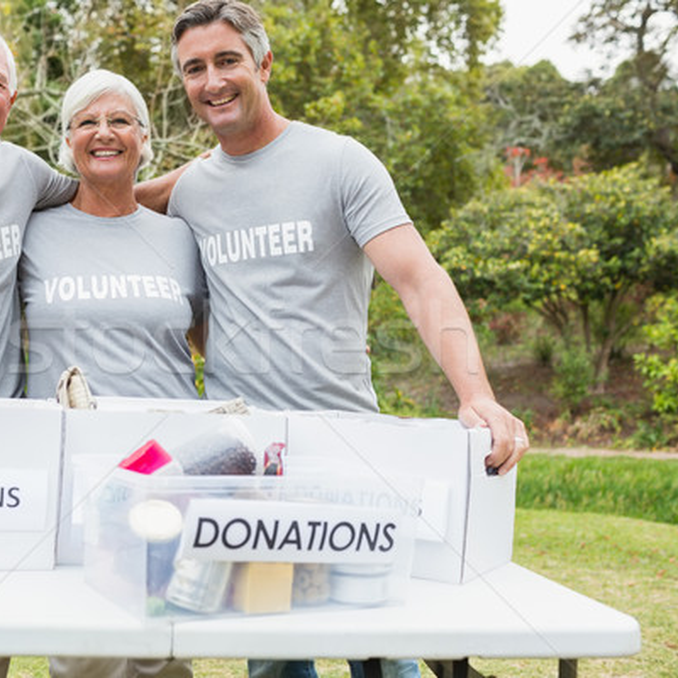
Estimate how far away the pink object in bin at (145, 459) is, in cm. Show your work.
Edge pixels: (120, 469), (157, 441)
Actual size: about 6.9 cm
Apparent size = sqrt((157 - 120)^2 + (469 - 441)^2) = 46 px
Focal length: about 920 px
Distance from the camera = focal length * actual size / apparent size = 920 * 6.9 / 46 = 138.0 cm
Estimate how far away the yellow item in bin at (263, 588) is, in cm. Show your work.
Edge pixels: (232, 588), (292, 588)
Actual size: about 8.3 cm
Apparent size = 292 - 232 = 60 px
Distance from the camera = focal length * actual size / apparent size = 920 * 8.3 / 60 = 127.3 cm
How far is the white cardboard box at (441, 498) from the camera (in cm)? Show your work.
Edge pixels: (289, 452), (489, 452)
Actual size: about 33.9 cm
Apparent size = 489 - 289 = 200 px
Distance from the camera = focal length * actual size / apparent size = 920 * 33.9 / 200 = 155.9 cm
